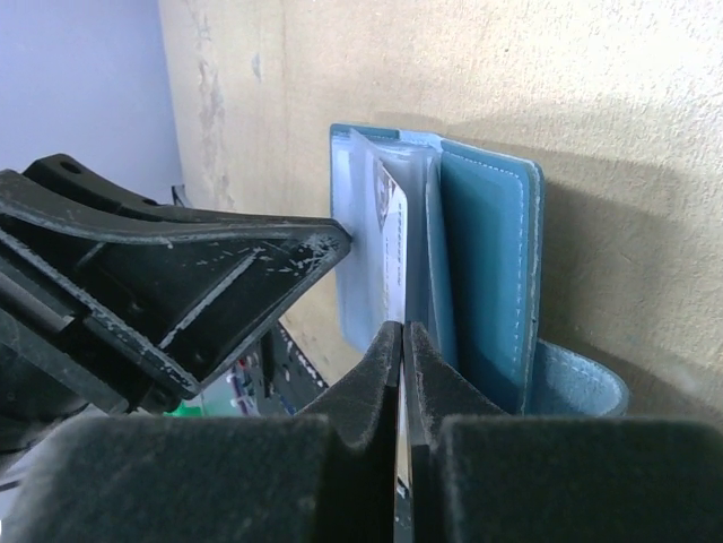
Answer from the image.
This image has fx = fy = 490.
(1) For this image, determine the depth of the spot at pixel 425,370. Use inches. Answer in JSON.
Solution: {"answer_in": 3.9}
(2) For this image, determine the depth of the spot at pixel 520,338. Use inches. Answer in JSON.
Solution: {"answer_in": 4.6}
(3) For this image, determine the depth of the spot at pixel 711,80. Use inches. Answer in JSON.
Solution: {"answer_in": 3.4}
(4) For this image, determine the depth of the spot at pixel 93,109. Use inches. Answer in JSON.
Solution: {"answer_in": 24.1}
